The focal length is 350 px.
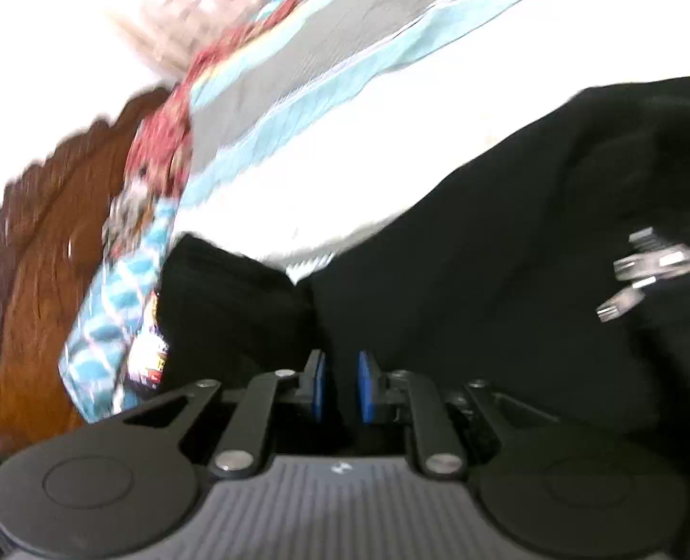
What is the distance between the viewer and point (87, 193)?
0.933 meters

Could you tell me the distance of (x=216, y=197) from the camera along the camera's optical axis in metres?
0.674

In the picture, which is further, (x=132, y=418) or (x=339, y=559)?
(x=132, y=418)

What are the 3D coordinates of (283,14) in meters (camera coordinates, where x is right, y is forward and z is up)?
(-0.186, 0.856, 0.810)

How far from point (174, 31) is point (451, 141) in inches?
59.06

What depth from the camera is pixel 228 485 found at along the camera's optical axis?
50 mm

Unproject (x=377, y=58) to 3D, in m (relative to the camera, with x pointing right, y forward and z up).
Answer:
(0.045, 0.417, 0.301)

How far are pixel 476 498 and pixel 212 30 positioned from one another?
62.62 inches

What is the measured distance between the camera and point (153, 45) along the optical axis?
45.51 inches

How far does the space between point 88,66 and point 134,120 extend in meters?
0.353

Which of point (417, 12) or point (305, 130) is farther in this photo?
point (305, 130)

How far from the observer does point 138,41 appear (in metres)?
1.098

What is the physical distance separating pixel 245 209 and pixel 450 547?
50.4 centimetres

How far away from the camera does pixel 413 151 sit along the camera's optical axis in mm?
278

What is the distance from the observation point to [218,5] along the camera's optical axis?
3.284ft

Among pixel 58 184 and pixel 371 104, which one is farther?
pixel 58 184

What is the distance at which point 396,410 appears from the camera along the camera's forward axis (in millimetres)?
86

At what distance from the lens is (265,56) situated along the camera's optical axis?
0.668 m

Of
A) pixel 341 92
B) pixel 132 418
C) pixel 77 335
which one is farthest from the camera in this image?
pixel 77 335

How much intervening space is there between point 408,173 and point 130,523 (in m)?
0.273

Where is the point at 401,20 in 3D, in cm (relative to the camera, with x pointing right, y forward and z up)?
(7.9, 39.6, 36.0)

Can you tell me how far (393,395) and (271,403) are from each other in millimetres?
32

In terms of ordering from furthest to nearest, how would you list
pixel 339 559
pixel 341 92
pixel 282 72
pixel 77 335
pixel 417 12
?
pixel 77 335
pixel 282 72
pixel 341 92
pixel 417 12
pixel 339 559
